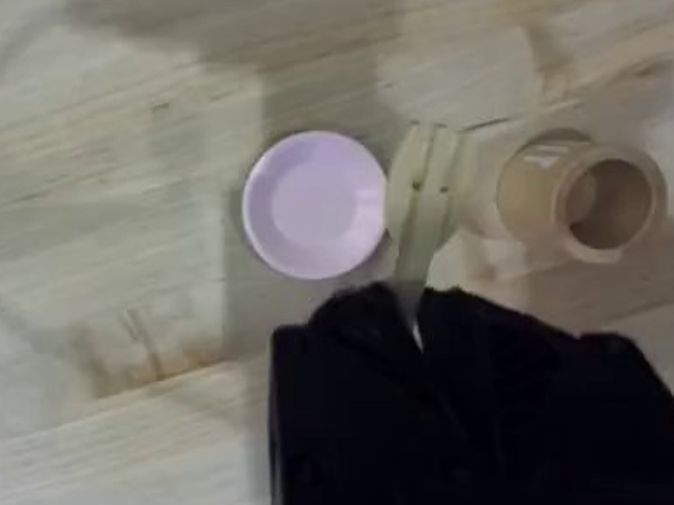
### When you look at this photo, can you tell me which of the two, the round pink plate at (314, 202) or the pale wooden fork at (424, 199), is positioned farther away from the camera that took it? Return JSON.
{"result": "round pink plate"}

